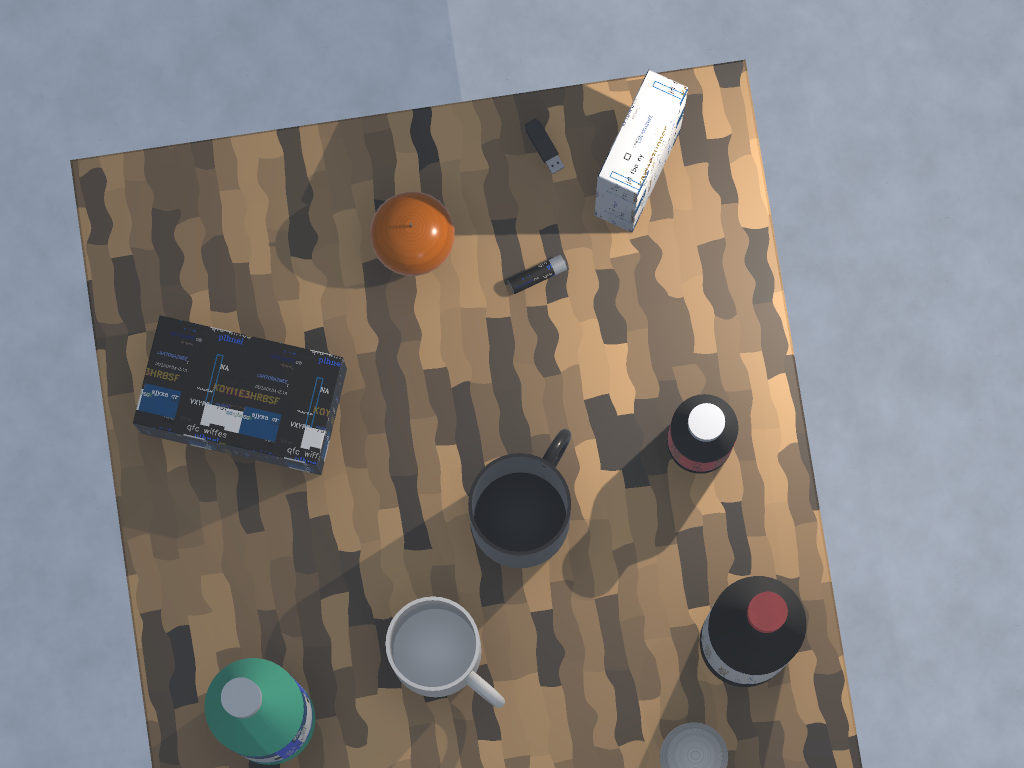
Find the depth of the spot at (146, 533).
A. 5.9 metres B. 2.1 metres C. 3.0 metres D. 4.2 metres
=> C
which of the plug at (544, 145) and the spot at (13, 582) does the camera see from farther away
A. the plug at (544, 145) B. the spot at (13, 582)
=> B
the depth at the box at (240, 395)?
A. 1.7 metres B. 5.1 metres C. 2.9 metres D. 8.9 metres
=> C
